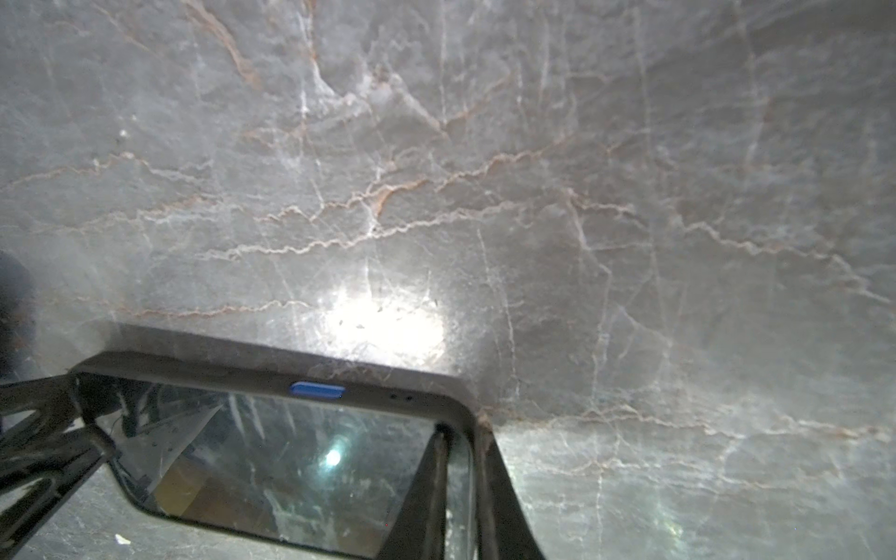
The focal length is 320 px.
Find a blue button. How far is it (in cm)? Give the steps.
Position in the image: (318, 389)
Opposite edges: (289, 387), (342, 394)
Size in the image = √((342 − 289)² + (394 − 387)²) = 53 px
Real size ≈ 1.9 cm
Distance from the camera = focal length × real size / size in the image = 320 × 1.9 / 53 = 11.5 cm
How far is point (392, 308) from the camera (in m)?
0.093
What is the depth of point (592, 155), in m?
0.071
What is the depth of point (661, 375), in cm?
8.5
